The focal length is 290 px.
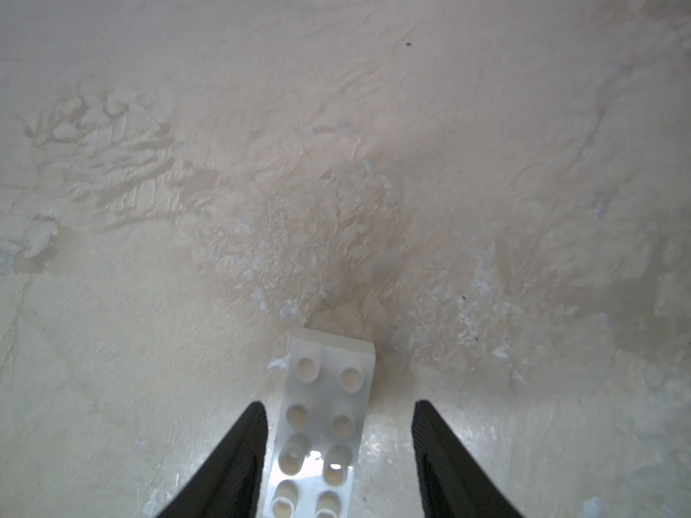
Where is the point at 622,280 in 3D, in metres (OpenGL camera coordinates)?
(0.114, -0.008, -0.123)

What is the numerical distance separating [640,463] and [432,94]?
0.167m

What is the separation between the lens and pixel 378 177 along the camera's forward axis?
127mm

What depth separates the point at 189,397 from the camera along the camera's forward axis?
0.431ft

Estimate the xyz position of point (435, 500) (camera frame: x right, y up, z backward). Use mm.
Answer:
(25, -62, -81)

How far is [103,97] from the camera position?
134 millimetres

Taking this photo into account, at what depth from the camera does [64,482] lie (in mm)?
135

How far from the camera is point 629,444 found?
0.123 meters

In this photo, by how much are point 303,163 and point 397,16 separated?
0.237 feet

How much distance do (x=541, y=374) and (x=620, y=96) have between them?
112mm

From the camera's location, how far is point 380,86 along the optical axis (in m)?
0.127

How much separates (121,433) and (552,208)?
21.3cm

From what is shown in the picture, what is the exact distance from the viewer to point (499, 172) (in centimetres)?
12.4

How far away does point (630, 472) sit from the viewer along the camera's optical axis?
123 millimetres

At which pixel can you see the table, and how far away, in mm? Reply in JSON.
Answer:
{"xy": [109, 223], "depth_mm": 134}

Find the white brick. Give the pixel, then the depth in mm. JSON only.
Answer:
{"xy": [329, 371], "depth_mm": 107}
